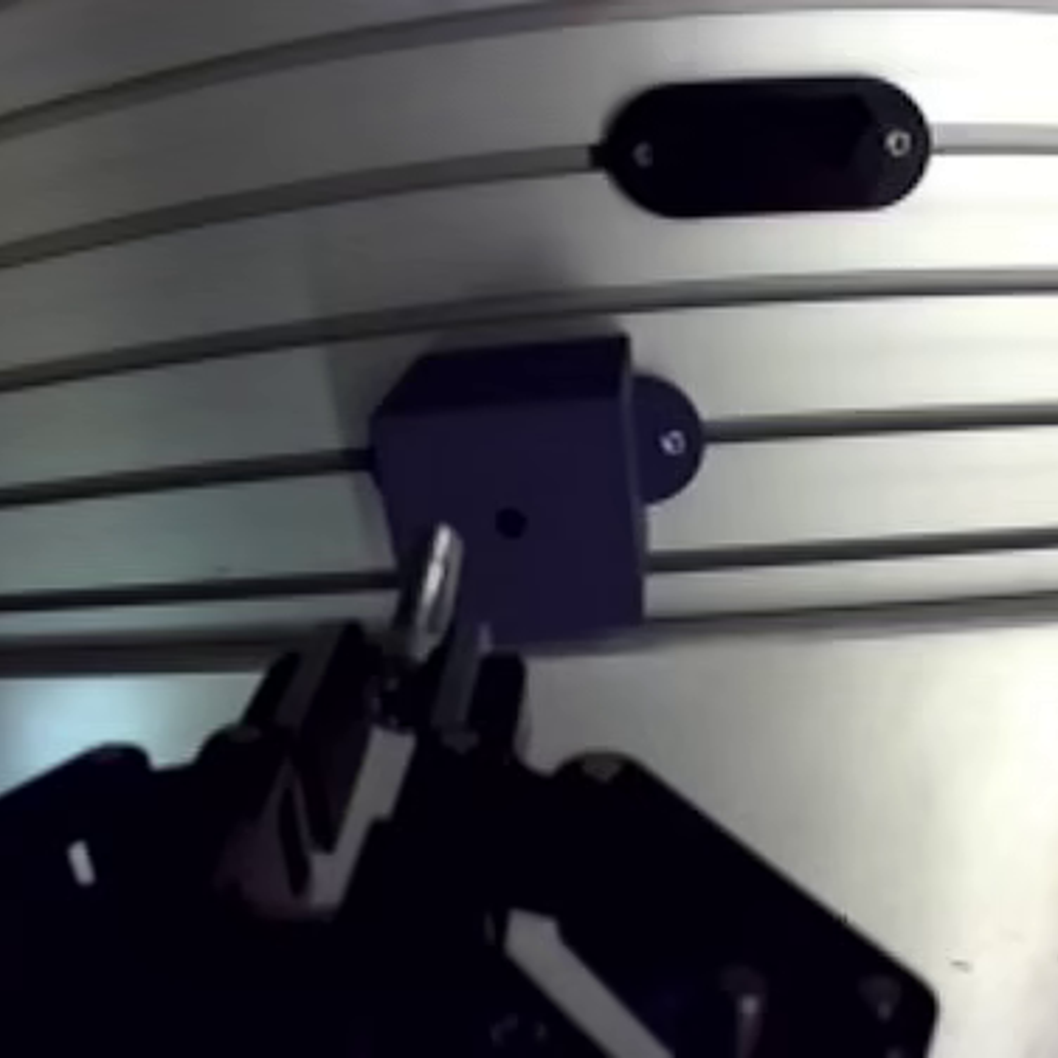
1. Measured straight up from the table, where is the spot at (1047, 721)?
0.0 in
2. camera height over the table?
14.2 in
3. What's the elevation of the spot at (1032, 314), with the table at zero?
0.0 in
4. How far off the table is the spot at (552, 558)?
2.6 in
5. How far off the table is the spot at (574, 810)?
10.3 in
